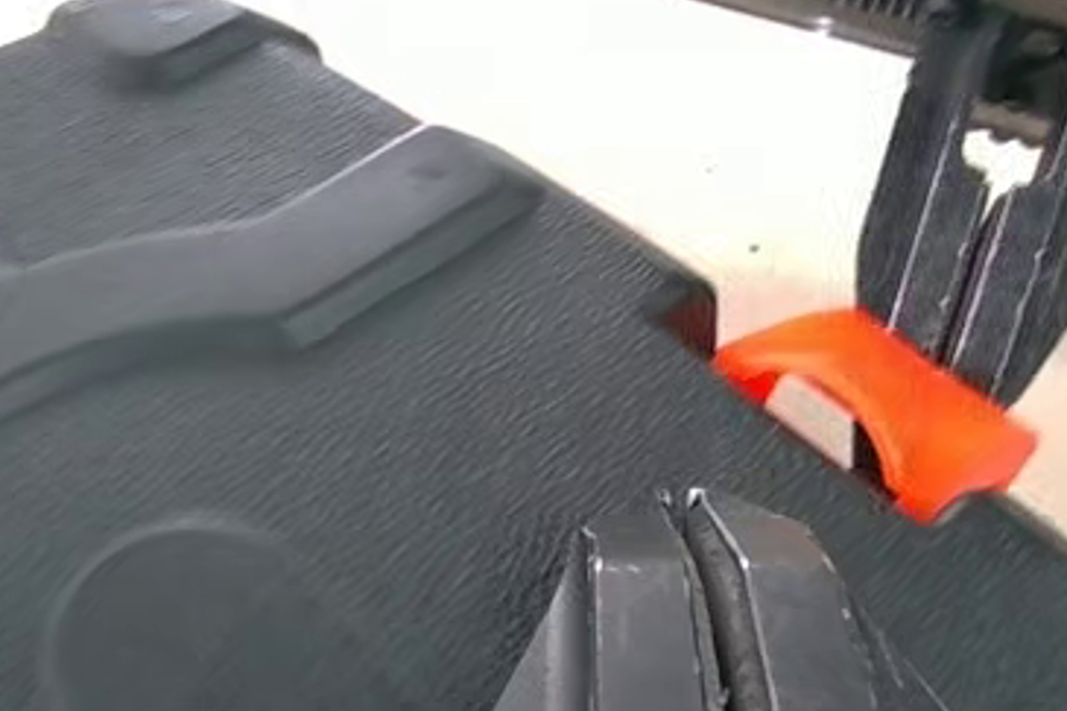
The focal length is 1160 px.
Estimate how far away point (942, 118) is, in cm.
14.5
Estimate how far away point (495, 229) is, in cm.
14.4
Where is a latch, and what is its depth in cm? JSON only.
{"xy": [857, 387], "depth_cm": 12.7}
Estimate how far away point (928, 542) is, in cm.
11.8
